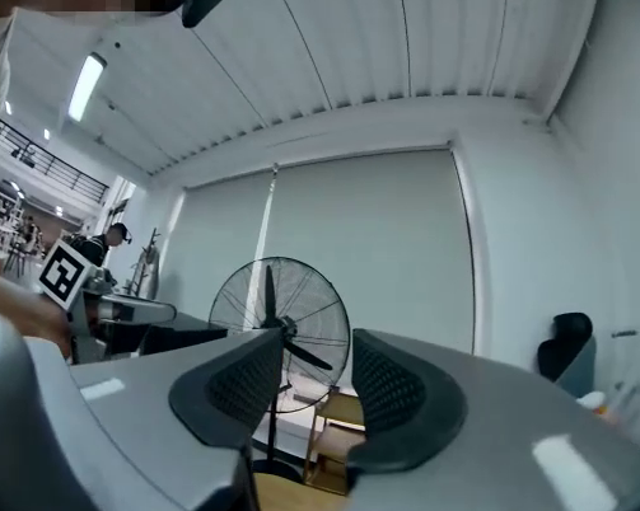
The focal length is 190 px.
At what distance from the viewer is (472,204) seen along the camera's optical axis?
1.135 metres

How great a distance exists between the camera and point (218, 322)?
95.7 cm

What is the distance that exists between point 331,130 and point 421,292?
59.76 inches

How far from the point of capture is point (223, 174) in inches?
85.93

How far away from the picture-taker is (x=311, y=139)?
162.3cm

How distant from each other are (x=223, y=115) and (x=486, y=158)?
8.138 ft

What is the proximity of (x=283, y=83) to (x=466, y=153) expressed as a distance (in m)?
1.611

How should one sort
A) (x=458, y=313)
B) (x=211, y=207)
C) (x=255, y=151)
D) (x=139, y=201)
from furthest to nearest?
(x=139, y=201)
(x=211, y=207)
(x=255, y=151)
(x=458, y=313)

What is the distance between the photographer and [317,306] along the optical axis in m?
0.881

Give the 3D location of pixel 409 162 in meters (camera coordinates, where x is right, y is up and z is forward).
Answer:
(0.780, 0.801, 1.474)

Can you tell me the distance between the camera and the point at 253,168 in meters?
2.019

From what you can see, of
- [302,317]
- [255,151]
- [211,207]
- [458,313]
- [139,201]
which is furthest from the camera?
[139,201]

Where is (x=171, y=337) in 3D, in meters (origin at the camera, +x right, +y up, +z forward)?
(-0.514, -0.296, 0.555)

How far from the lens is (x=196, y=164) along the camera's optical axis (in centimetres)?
213.1

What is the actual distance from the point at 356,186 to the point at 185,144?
238.4cm

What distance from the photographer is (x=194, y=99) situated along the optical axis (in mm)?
1381

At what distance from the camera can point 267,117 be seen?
1665mm

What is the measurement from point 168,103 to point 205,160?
0.821m

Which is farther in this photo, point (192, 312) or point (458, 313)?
point (192, 312)

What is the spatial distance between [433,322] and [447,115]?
1589 mm

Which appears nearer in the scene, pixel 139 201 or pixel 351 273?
pixel 351 273

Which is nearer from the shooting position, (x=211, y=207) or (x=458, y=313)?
(x=458, y=313)

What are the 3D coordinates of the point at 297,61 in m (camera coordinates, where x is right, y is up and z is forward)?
(-0.178, 1.502, 1.073)
